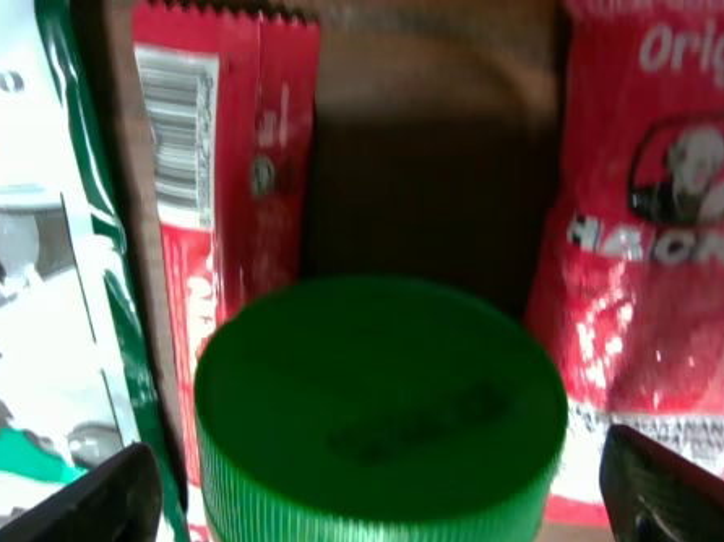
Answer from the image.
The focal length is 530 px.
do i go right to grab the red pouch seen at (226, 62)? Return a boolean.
false
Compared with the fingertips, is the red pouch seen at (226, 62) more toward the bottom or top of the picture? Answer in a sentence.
The red pouch seen at (226, 62) is closer to the top edge than the fingertips.
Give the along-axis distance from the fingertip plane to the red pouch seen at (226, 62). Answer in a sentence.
The red pouch seen at (226, 62) lies ahead of the gripper tips, along the gripper axis, by 0.032 m.
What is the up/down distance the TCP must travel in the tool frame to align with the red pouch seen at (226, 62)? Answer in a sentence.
The up/down offset of the red pouch seen at (226, 62) from the tool axis, in the gripper's frame, is 0.069 m up.
